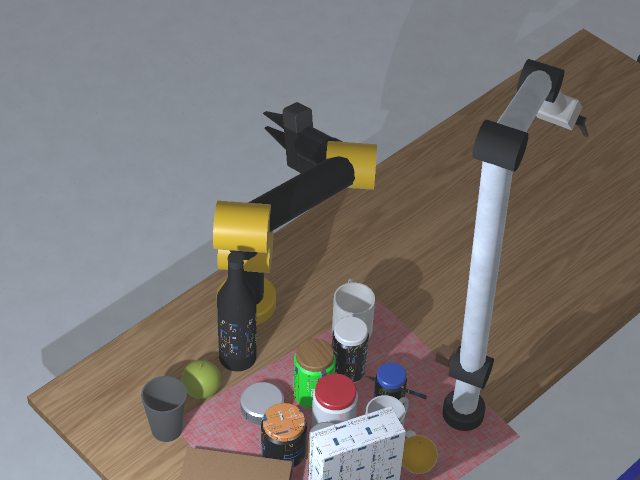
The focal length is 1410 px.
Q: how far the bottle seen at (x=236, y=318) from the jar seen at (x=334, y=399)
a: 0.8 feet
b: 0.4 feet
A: a
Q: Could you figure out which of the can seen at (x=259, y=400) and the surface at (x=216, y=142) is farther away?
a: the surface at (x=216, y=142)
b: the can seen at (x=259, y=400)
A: a
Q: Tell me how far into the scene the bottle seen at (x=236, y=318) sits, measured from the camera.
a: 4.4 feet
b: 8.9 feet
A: b
